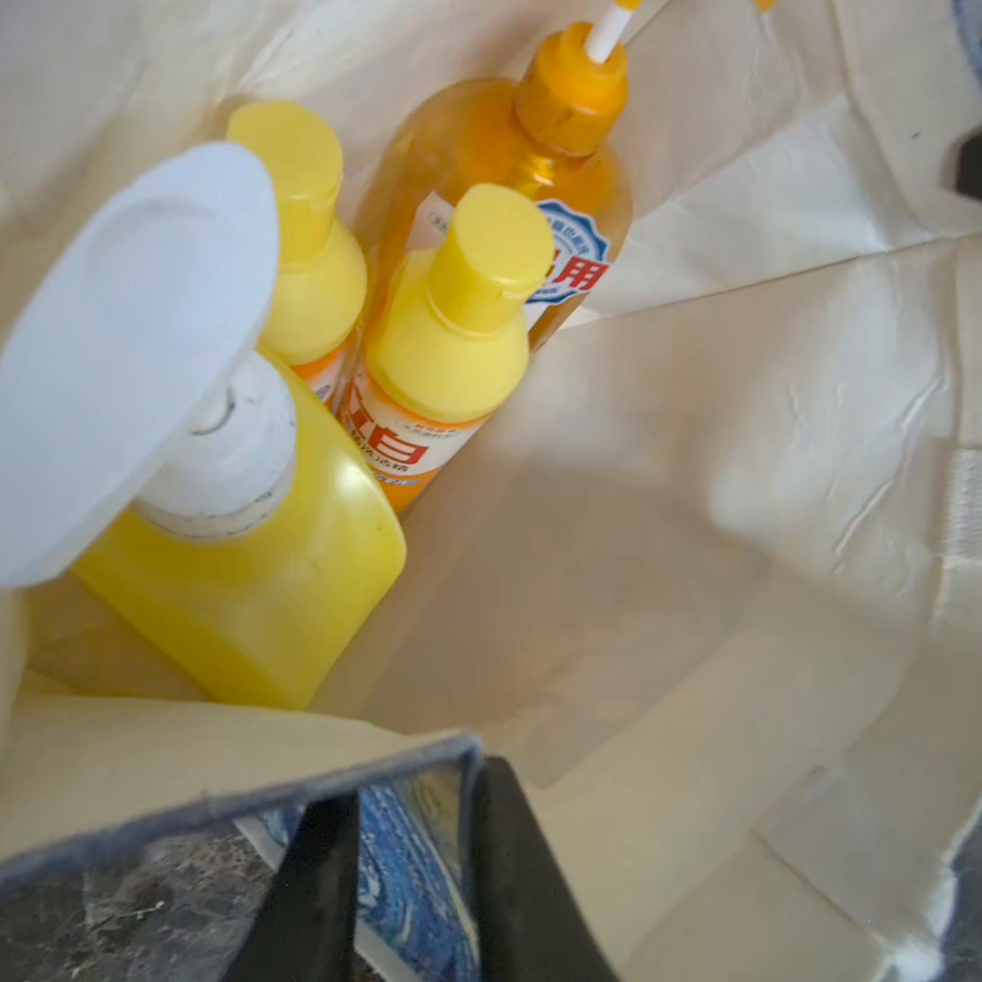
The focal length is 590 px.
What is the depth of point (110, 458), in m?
0.065
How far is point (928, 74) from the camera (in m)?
0.159
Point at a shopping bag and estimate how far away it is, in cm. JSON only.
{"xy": [756, 446], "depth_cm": 24.4}
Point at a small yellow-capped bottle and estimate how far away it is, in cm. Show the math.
Pixel: (445, 362)
Edge pixels: (379, 317), (519, 380)
Apparent span = sqrt((519 - 379)**2 + (380 - 317)**2) = 154 px
Real span ~ 4.5 cm
Depth = focal length * real span / apparent span = 590 * 4.5 / 154 = 17.2 cm
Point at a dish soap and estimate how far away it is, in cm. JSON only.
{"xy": [252, 585], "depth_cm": 13.3}
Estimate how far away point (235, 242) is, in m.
0.073
